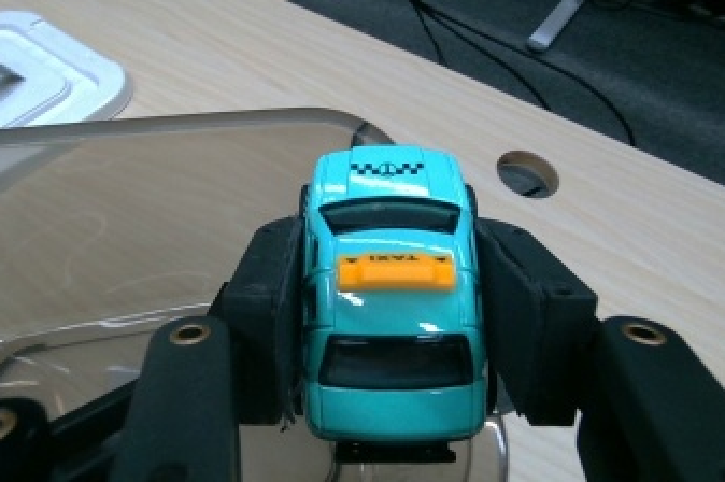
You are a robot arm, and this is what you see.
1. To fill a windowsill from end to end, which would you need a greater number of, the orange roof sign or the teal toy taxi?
The orange roof sign.
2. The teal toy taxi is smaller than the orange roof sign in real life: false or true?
False.
